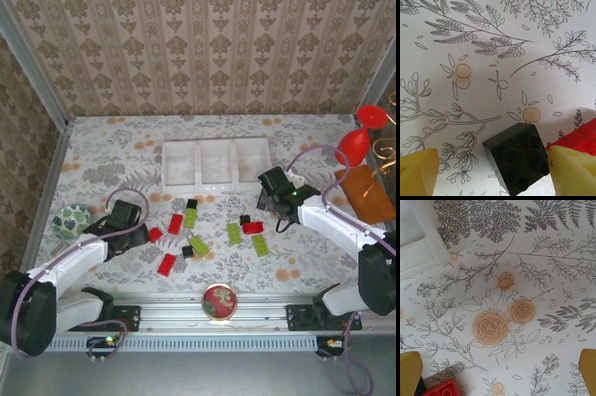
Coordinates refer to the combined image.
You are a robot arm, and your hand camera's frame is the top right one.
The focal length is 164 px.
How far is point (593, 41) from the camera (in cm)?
12.2
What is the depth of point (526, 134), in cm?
9.9
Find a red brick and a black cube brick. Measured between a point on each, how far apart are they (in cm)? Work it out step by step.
Red brick: at (595, 135), depth ~ 10.5 cm
Black cube brick: at (516, 162), depth ~ 9.7 cm
Offset in the image plane ~ 5.5 cm
Depth offset = 10.5 - 9.7 = 0.8 cm
Straight-line distance = sqrt(offset in the image plane**2 + depth offset**2) = sqrt(5.5**2 + 0.8**2) = 5.6 cm
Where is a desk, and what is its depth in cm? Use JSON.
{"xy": [480, 45], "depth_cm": 11.5}
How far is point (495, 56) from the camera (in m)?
0.116
